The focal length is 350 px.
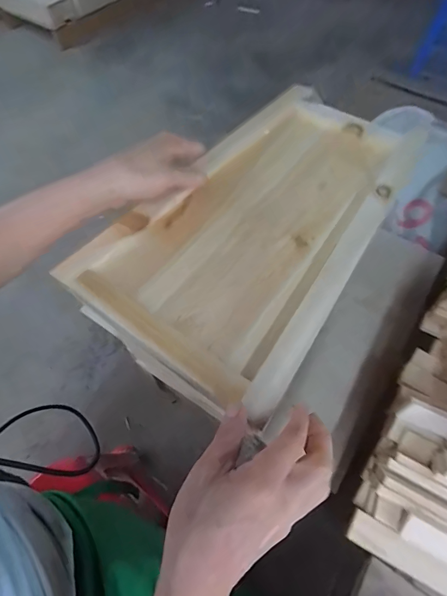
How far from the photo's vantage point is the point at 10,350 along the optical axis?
110.7cm

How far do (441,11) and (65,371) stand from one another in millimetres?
2181

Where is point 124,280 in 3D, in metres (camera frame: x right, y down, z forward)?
(-0.101, -0.018, 0.356)

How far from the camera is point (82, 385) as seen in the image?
109.8 centimetres

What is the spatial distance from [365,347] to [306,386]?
0.153m

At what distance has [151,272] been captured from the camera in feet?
1.198

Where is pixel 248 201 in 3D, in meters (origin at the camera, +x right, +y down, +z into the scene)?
(0.030, -0.115, 0.417)

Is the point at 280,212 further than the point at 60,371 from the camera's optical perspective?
No

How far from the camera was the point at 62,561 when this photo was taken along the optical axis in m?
0.315

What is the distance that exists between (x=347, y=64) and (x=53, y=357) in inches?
81.75

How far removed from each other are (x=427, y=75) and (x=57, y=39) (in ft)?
6.574

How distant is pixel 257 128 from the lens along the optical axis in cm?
48.2

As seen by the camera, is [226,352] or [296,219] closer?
[226,352]

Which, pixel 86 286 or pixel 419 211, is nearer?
pixel 86 286

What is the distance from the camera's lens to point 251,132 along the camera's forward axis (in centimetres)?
47.6

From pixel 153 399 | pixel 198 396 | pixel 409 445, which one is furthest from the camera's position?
pixel 153 399

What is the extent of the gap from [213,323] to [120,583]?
0.264 meters

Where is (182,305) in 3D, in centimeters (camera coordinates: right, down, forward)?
(-4.0, 0.7, 34.8)

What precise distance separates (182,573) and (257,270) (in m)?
0.258

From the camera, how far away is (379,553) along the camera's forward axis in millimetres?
335

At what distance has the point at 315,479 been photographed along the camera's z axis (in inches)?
9.69

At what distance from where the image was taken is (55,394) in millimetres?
1084

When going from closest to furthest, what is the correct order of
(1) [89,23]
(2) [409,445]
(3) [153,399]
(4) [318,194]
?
(2) [409,445] < (4) [318,194] < (3) [153,399] < (1) [89,23]
